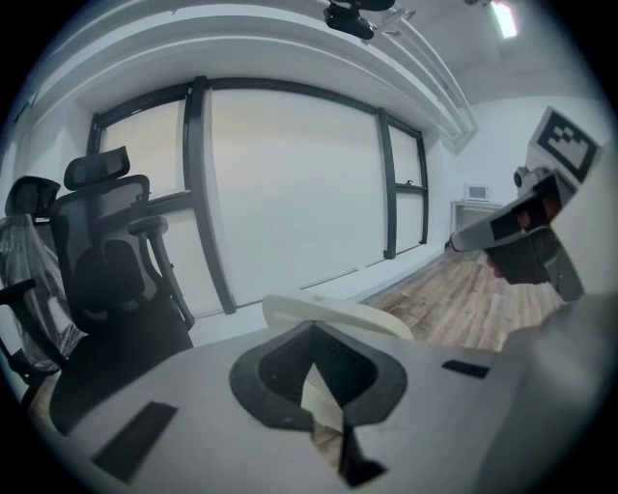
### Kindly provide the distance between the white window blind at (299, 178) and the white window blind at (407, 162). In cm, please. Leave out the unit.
149.0

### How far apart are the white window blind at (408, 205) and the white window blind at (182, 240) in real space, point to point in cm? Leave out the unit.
230.9

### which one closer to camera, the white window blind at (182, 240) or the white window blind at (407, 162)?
white window blind at (182, 240)

